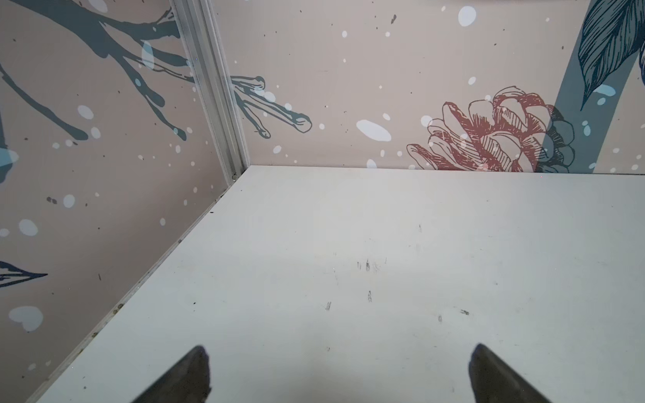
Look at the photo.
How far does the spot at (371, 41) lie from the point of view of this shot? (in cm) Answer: 40.0 cm, roughly.
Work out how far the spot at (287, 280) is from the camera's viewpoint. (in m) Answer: Approximately 0.270 m.
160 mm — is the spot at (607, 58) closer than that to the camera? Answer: nope
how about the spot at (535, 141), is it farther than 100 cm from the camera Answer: nope
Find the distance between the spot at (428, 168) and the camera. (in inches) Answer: Around 18.6 in.
